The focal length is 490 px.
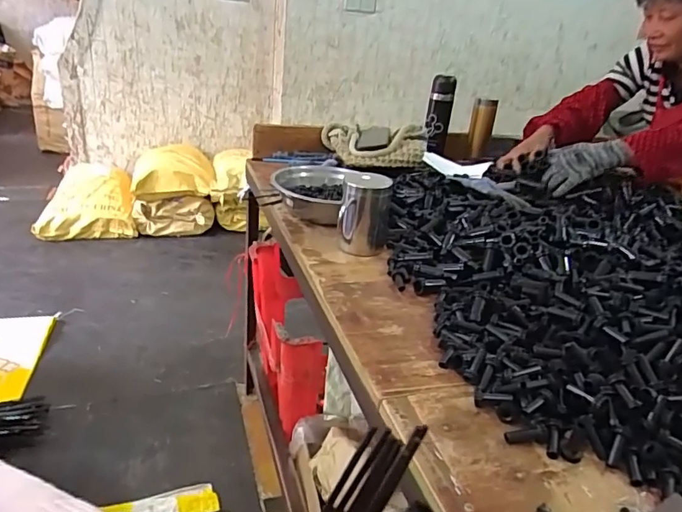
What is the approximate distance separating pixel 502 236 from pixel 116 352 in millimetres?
1351

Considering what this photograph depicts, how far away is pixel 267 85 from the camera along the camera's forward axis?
270.5 centimetres

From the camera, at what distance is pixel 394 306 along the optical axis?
2.189ft

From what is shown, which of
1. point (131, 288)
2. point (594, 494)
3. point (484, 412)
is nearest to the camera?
point (594, 494)

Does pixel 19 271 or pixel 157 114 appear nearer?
pixel 19 271

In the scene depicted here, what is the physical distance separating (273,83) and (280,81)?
0.06 metres

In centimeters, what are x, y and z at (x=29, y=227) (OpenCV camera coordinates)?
(-143.6, -13.0, 220.3)

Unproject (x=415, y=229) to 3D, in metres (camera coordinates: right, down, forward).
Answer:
(0.131, -0.047, 0.872)

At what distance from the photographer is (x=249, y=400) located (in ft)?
4.86

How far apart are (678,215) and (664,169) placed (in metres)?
0.14

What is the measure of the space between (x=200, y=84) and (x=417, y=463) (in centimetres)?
255.2

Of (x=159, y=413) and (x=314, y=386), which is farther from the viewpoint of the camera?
(x=159, y=413)

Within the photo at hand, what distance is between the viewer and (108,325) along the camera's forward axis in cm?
172.0

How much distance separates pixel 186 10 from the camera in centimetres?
238.6

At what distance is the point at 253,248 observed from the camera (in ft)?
4.05

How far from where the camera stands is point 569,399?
48.7 cm

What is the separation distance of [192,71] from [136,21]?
13.27 inches

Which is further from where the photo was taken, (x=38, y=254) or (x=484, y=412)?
(x=38, y=254)

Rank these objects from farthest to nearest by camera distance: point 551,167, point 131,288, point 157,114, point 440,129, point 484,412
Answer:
1. point 157,114
2. point 131,288
3. point 440,129
4. point 551,167
5. point 484,412

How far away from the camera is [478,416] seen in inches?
19.42

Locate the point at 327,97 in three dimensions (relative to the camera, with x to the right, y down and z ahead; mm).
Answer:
(-77, -866, 2674)

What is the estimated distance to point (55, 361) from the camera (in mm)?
1522

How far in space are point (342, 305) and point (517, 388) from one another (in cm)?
24.8
